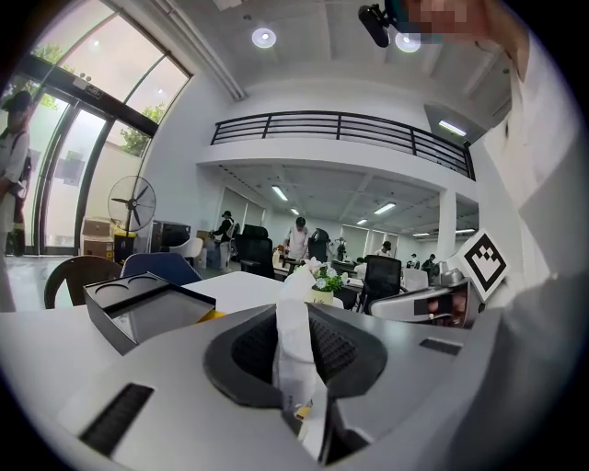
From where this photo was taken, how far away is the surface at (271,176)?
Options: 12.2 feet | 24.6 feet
12.2 feet

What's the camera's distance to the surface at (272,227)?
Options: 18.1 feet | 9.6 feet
18.1 feet

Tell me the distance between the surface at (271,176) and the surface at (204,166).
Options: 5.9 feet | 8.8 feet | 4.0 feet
5.9 feet

